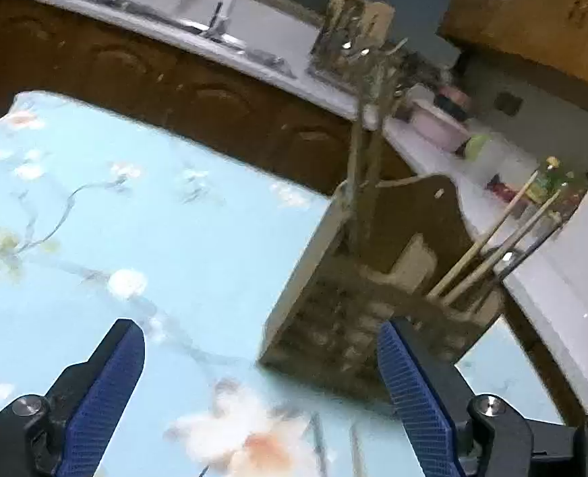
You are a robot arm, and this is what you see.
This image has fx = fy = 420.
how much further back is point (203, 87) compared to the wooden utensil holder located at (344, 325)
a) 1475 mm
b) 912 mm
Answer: b) 912 mm
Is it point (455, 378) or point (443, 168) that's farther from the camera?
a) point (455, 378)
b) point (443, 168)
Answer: b) point (443, 168)
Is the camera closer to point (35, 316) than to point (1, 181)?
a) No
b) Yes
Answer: b) Yes
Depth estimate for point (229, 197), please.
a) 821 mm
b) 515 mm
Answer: b) 515 mm
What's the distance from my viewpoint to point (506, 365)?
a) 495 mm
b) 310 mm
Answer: a) 495 mm
